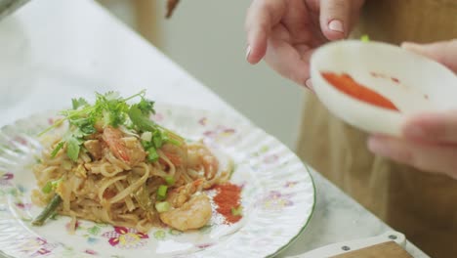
What's the minimum gripper opening that fits around the green bean? Give it in inches. Just the number.
Answer:
0.3
what length is the fresh herb garnish at (x=112, y=118)
Give it in inches. Just the number.
Answer:
4.6
